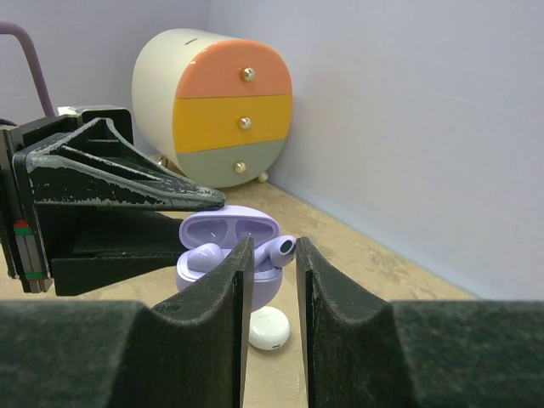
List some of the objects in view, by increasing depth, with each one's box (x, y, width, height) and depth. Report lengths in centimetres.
white round disc: [249, 306, 41, 44], 34.7 cm
colorful cylindrical drawer box: [132, 29, 160, 159], 50.0 cm

